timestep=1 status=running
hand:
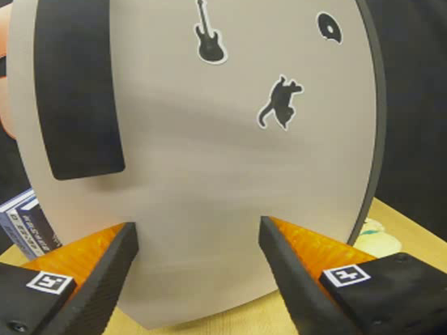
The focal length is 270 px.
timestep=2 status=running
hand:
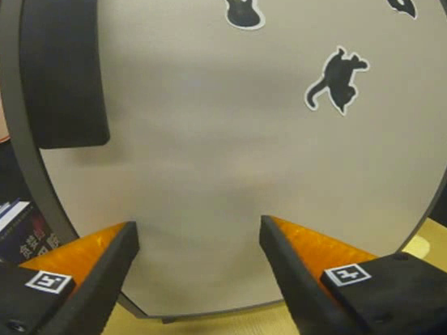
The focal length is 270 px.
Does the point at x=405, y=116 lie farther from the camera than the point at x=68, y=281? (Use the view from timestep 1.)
yes
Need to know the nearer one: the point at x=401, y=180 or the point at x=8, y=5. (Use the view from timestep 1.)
point at x=8, y=5
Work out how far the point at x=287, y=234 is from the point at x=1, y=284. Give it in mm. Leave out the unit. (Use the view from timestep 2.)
142
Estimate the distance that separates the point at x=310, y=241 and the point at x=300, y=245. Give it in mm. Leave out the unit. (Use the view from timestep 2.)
6
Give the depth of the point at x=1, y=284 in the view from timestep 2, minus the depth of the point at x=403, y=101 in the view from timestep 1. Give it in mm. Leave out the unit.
-768
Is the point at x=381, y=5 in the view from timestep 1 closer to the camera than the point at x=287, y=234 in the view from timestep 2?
no
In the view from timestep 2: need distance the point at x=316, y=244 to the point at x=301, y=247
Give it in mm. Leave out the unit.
8
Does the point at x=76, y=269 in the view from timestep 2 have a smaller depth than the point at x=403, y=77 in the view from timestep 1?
yes
